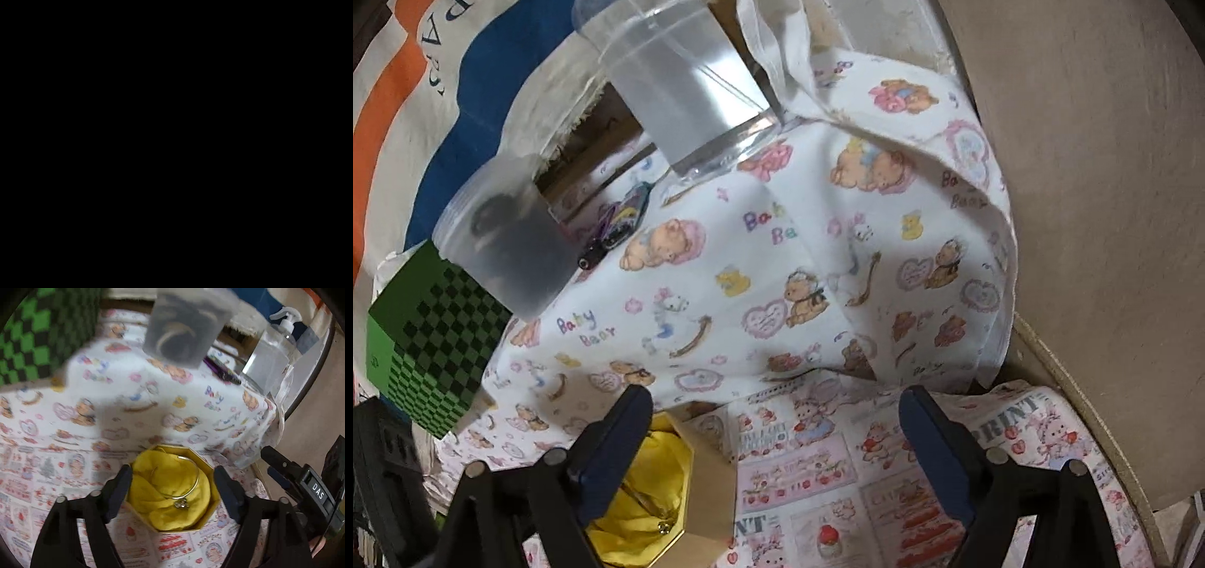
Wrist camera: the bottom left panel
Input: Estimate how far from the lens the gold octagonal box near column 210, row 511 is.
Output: That's 5.5 inches.
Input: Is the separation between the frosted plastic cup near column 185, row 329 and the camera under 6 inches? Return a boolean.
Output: True
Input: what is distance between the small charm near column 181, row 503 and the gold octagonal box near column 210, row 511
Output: My estimate is 1.6 inches.
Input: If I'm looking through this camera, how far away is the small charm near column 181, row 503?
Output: 6.2 inches or so.
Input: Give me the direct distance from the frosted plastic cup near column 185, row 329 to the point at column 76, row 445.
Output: 8.0 inches
